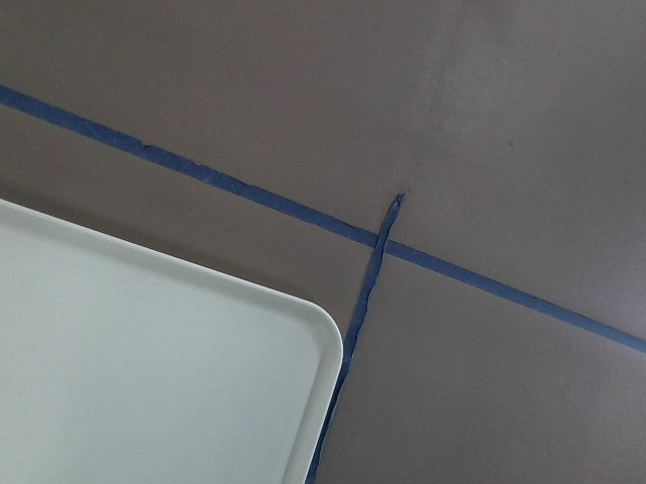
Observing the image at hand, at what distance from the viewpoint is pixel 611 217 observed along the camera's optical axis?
0.394m

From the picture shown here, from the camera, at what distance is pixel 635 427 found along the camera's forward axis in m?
0.395

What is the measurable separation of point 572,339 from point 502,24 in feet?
0.840

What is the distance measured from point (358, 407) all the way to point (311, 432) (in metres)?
0.038

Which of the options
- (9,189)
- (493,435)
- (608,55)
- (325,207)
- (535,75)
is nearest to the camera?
(9,189)

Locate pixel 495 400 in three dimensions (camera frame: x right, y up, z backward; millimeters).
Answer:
(129, -118, -353)

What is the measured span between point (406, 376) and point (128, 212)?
8.40 inches

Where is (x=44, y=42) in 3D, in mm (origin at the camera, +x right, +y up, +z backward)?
(-160, 116, -268)

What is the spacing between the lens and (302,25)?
316 mm

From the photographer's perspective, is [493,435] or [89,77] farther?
[493,435]

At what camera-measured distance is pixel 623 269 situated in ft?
1.300

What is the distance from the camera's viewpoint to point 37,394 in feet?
0.850

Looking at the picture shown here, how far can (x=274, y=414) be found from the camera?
0.978 ft

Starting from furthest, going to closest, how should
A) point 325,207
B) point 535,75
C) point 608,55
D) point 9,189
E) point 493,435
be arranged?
1. point 608,55
2. point 535,75
3. point 493,435
4. point 325,207
5. point 9,189

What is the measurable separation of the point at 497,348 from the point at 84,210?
299 millimetres

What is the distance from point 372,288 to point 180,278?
128 mm

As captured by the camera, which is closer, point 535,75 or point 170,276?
point 170,276

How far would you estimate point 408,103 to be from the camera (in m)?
0.339

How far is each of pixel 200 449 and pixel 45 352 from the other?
10.5cm

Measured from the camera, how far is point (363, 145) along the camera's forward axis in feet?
1.071

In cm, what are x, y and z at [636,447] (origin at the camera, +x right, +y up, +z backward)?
(26.5, -17.2, -39.4)

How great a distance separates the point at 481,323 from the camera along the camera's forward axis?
0.351 m
